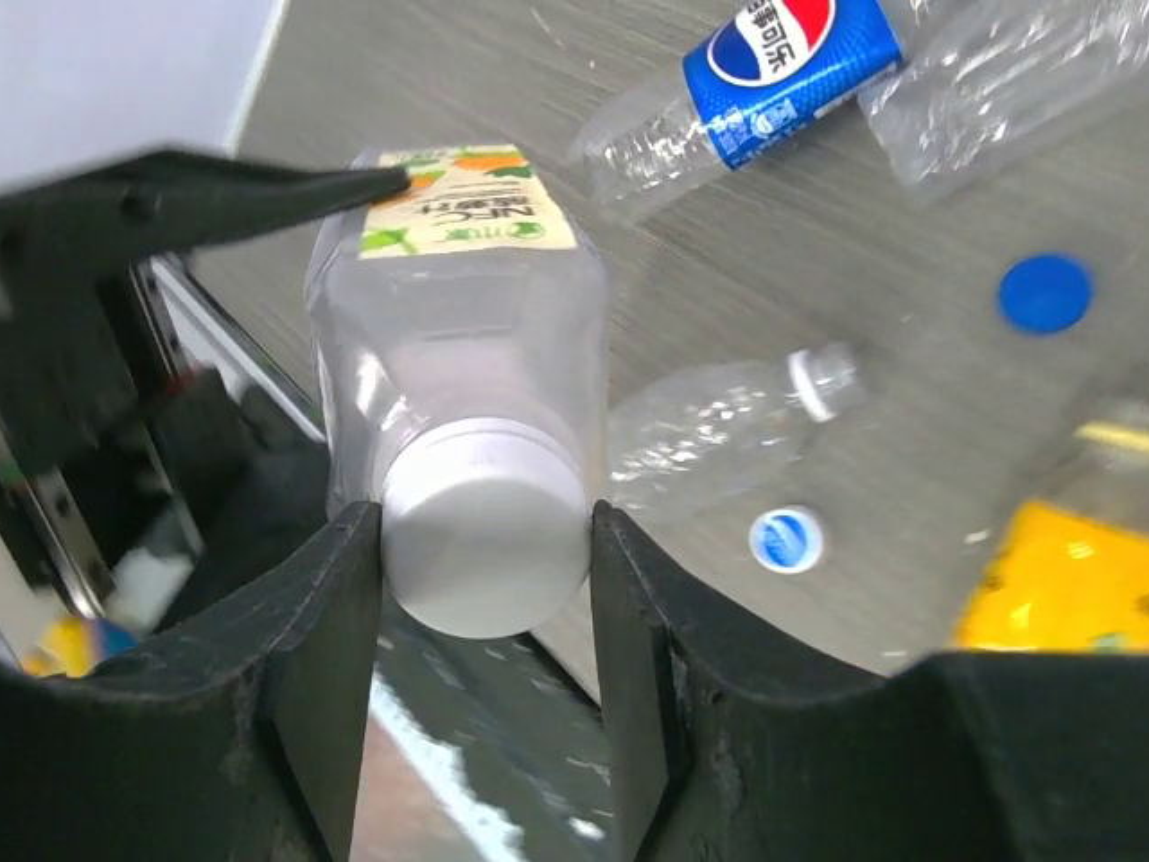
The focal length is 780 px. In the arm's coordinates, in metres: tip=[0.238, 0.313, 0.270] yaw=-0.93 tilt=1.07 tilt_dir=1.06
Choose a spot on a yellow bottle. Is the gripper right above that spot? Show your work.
Yellow bottle: at (1087, 579)
Where the gripper would land: (485, 521)
Gap right in the image ≈ 0.093 m
Gap up in the image ≈ -0.027 m
Image right, in the arm's axes = (cos(yaw), sin(yaw)) = (cos(-0.93), sin(-0.93)) = (0.598, -0.802)
Image up, in the arm's axes = (-sin(yaw), cos(yaw)) = (0.802, 0.598)
Move = gap right × image right + gap up × image up = 0.093 × (0.598, -0.802) + (-0.027) × (0.802, 0.598) = (0.034, -0.091) m
Target = tip + move = (0.238, 0.313) + (0.034, -0.091) = (0.272, 0.222) m
Length of the move = √(0.034² + (-0.091)²) = 0.097 m
Lined up (within 0.02 m)? 0.097 ≥ 0.02, so no
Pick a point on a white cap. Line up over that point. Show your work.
White cap: at (483, 494)
Where the gripper would land: (485, 521)
Gap right in the image ≈ 0.012 m
Gap up in the image ≈ 0.005 m
Image right, in the arm's axes = (cos(yaw), sin(yaw)) = (cos(-0.93), sin(-0.93)) = (0.598, -0.802)
Image up, in the arm's axes = (-sin(yaw), cos(yaw)) = (0.802, 0.598)
Move = gap right × image right + gap up × image up = 0.012 × (0.598, -0.802) + 0.005 × (0.802, 0.598) = (0.011, -0.007) m
Target = tip + move = (0.238, 0.313) + (0.011, -0.007) = (0.249, 0.306) m
Length of the move = √(0.011² + (-0.007)²) = 0.013 m
Lined up to begin with (within 0.02 m)? 0.013 < 0.02, so yes
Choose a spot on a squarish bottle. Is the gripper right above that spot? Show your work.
Squarish bottle: at (456, 282)
Where the gripper would land: (485, 521)
Gap right in the image ≈ -0.011 m
Gap up in the image ≈ 0.048 m
Image right, in the arm's axes = (cos(yaw), sin(yaw)) = (cos(-0.93), sin(-0.93)) = (0.598, -0.802)
Image up, in the arm's axes = (-sin(yaw), cos(yaw)) = (0.802, 0.598)
Move = gap right × image right + gap up × image up = -0.011 × (0.598, -0.802) + 0.048 × (0.802, 0.598) = (0.032, 0.038) m
Target = tip + move = (0.238, 0.313) + (0.032, 0.038) = (0.270, 0.351) m
Length of the move = √(0.032² + 0.038²) = 0.050 m
Lined up (within 0.02 m)? 0.050 ≥ 0.02, so no
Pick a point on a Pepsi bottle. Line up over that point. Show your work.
Pepsi bottle: at (796, 52)
Where the gripper would land: (485, 521)
Gap right in the image ≈ 0.006 m
Gap up in the image ≈ 0.177 m
Image right, in the arm's axes = (cos(yaw), sin(yaw)) = (cos(-0.93), sin(-0.93)) = (0.598, -0.802)
Image up, in the arm's axes = (-sin(yaw), cos(yaw)) = (0.802, 0.598)
Move = gap right × image right + gap up × image up = 0.006 × (0.598, -0.802) + 0.177 × (0.802, 0.598) = (0.146, 0.101) m
Target = tip + move = (0.238, 0.313) + (0.146, 0.101) = (0.384, 0.414) m
Length of the move = √(0.146² + 0.101²) = 0.178 m
Lined up to begin with (within 0.02 m)? 0.178 ≥ 0.02, so no
